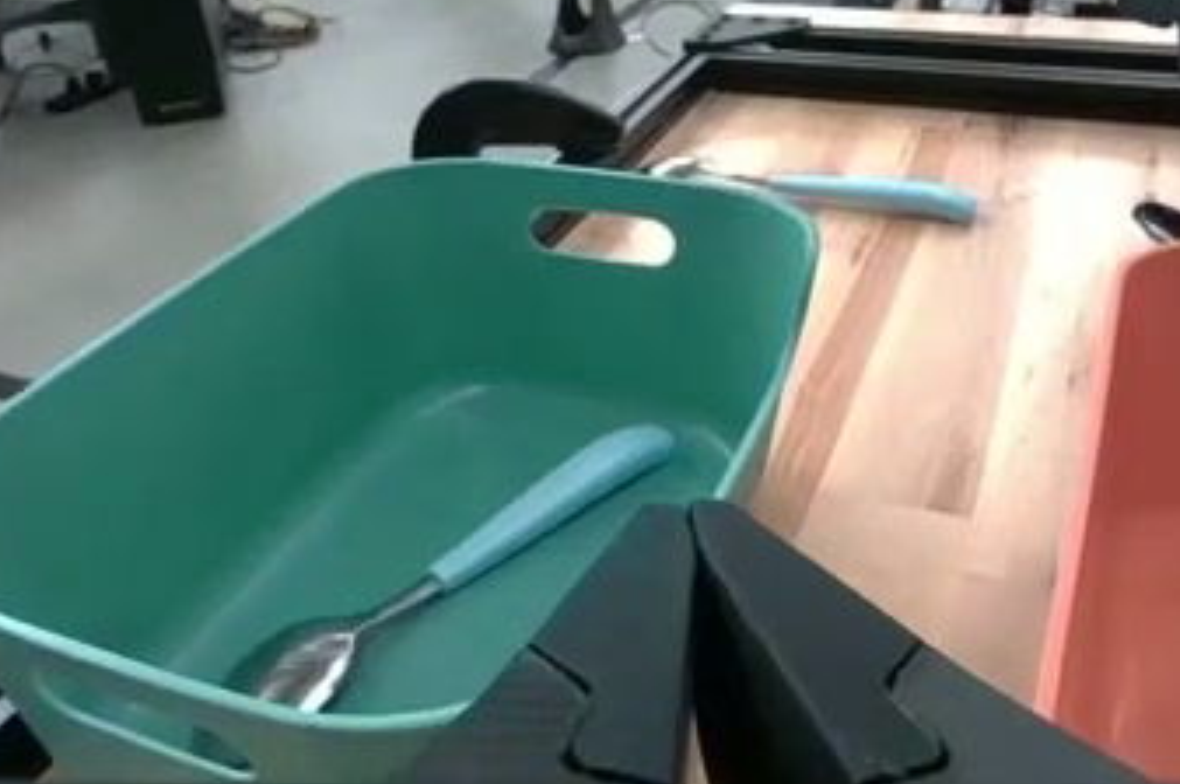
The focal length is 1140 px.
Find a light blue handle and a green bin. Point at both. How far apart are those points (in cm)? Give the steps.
Light blue handle: pixel (635, 449), depth: about 33.0 cm
Green bin: pixel (239, 470), depth: about 30.3 cm
Offset across the image: about 10.7 cm
Depth offset = 33.0 - 30.3 = 2.7 cm
Straight-line distance = sqrt(offset across the image^2 + depth offset^2) = sqrt(10.7^2 + 2.7^2) = 11.0 cm
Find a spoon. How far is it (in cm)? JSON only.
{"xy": [292, 670], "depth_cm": 26.9}
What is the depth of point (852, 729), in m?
0.064
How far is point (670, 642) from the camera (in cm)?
7.5
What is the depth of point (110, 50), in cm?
313.8
